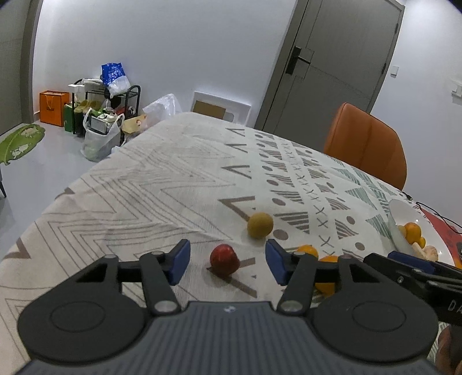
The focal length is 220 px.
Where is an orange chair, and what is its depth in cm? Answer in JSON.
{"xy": [365, 144], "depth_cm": 72.4}
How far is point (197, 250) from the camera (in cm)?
17.8
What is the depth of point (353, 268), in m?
0.083
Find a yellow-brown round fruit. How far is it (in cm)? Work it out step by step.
Pixel: (260, 225)
Endpoints: (260, 212), (260, 240)
Size in pixels = 240 − 212 = 28 px
True size ≈ 2.8 cm
Depth = focal length × true size ÷ size in pixels = 220 × 2.8 ÷ 28 = 22.0 cm
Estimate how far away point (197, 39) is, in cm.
129.3
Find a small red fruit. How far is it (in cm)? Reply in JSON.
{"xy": [224, 259], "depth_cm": 16.0}
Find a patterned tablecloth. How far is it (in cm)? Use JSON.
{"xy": [162, 185], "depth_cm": 23.1}
